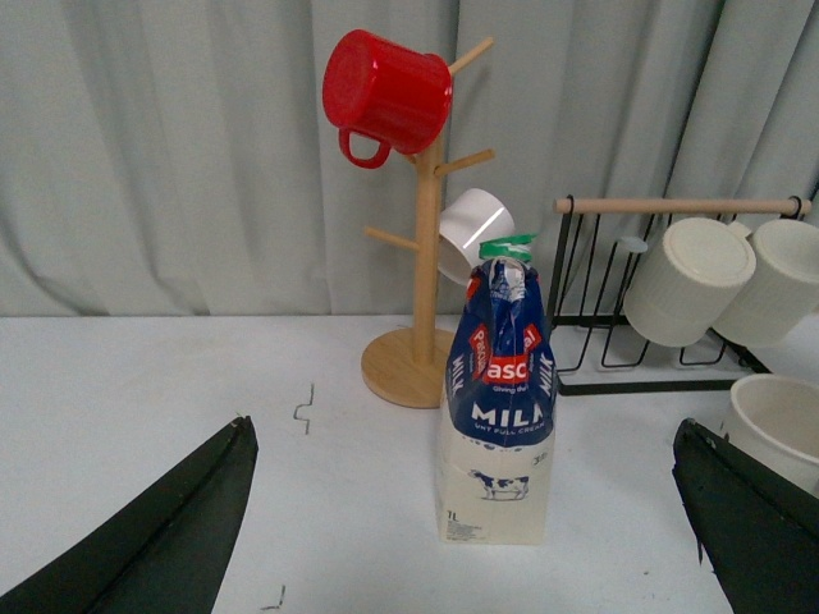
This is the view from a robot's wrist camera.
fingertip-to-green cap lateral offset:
Right: 52 mm.
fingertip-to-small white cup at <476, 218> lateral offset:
Right: 53 mm.
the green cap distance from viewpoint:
289 mm.
